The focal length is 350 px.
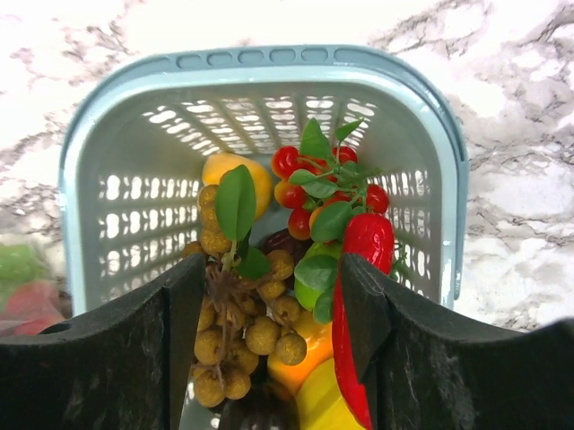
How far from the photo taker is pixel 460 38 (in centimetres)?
31.8

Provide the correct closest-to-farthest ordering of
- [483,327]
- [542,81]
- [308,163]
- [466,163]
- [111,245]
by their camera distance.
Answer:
[483,327], [466,163], [111,245], [308,163], [542,81]

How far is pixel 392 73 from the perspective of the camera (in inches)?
6.26

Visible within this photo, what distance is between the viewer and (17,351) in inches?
1.73

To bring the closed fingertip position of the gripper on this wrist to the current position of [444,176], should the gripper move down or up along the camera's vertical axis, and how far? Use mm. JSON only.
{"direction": "up", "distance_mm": 37}

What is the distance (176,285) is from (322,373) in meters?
0.198

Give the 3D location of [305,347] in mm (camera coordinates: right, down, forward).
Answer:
(12, 92, 248)

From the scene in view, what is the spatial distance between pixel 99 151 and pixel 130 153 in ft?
0.082

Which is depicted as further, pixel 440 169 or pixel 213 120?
pixel 213 120

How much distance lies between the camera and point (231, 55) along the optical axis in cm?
16.4

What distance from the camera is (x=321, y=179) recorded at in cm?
23.4

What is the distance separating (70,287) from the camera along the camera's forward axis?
0.183 meters

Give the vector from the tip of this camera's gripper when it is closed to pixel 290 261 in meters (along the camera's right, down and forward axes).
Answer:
(0.008, 0.015, 0.117)

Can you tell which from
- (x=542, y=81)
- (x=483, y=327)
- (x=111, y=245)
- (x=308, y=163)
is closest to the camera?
(x=483, y=327)

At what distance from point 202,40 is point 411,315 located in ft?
1.110

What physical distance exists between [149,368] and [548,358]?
0.082 m

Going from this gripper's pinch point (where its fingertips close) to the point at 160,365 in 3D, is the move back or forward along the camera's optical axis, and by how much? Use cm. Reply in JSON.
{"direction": "back", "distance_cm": 5.6}

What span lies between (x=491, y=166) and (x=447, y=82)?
0.283 feet

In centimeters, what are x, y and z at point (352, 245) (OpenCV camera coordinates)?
(3.6, 1.6, 20.4)

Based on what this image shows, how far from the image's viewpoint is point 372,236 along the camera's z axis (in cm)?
19.8

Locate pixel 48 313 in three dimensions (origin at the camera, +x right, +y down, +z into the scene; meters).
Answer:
(-0.235, 0.096, 0.342)

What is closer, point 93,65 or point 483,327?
point 483,327

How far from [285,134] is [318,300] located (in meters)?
0.120

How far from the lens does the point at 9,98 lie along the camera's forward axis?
35.5 centimetres

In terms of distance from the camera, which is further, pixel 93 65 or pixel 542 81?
pixel 93 65

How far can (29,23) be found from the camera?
349mm

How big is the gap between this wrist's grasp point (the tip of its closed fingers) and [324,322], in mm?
89
